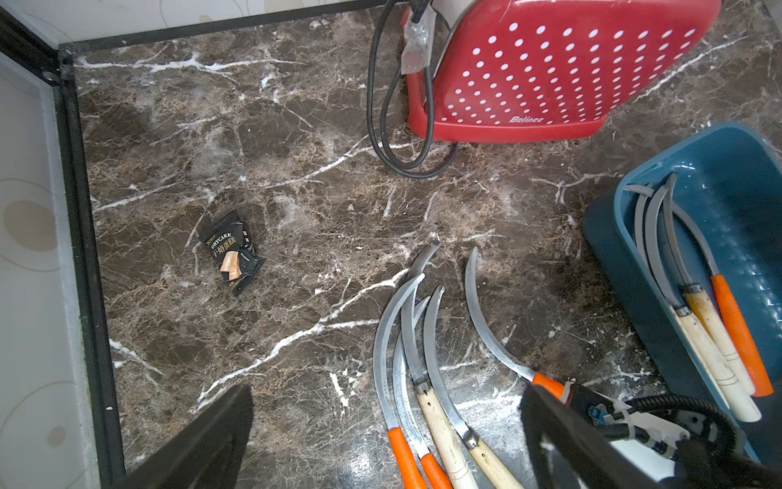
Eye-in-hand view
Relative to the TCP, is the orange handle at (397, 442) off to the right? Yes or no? yes
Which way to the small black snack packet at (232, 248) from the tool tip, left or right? left
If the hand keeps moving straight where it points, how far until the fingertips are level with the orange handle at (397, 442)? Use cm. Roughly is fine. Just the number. 12
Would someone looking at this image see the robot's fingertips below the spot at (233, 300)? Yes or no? yes
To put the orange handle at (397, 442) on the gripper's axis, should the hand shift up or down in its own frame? down
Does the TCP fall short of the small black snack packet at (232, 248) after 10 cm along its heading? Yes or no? yes
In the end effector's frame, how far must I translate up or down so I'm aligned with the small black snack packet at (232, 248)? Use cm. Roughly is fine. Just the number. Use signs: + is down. 6
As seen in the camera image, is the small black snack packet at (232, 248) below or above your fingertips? above
